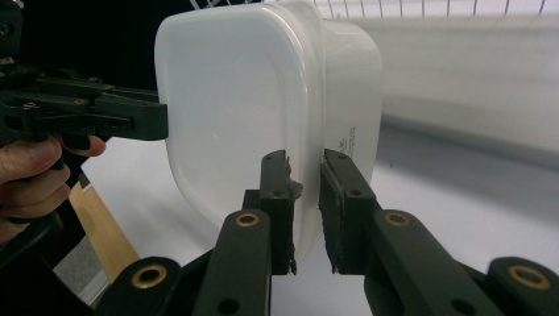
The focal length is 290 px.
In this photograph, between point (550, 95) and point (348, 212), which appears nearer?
point (348, 212)

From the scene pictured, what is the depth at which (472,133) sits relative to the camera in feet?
0.699

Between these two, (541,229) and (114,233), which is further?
(114,233)

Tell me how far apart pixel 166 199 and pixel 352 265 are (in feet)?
0.969

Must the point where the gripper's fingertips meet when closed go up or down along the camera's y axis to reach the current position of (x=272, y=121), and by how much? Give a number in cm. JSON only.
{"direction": "up", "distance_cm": 2.2}

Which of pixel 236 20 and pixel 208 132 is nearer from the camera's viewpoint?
pixel 236 20

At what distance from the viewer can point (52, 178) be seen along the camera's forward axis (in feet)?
0.674

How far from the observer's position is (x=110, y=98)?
17.4cm

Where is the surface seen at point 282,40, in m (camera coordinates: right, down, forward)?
(0.001, -0.041, 0.099)

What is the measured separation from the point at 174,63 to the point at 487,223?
0.224m

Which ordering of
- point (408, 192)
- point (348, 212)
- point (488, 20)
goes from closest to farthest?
point (348, 212) < point (408, 192) < point (488, 20)

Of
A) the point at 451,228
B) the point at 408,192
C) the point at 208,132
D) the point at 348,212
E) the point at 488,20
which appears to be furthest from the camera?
the point at 488,20

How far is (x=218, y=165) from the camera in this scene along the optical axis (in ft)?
0.572

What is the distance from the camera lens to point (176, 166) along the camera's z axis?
0.197 meters

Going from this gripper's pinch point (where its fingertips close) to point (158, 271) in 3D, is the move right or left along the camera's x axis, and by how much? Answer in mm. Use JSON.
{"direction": "left", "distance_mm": 32}

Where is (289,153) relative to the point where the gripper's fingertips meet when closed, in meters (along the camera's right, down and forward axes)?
(-0.005, -0.008, 0.002)

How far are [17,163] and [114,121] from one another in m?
0.062

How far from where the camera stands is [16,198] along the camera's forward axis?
20.0 cm

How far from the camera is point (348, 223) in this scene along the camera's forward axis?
75 mm

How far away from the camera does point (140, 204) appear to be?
1.126ft

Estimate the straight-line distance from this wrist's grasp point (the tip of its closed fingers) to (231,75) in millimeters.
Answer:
65

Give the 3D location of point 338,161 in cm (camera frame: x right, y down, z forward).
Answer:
(2.0, 0.1, 9.7)

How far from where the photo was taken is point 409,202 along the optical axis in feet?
0.711

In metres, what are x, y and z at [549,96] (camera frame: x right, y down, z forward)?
(0.196, -0.044, 0.207)

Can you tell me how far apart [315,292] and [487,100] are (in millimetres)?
199

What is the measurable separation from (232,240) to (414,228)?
4.1 centimetres

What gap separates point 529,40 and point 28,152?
0.384 metres
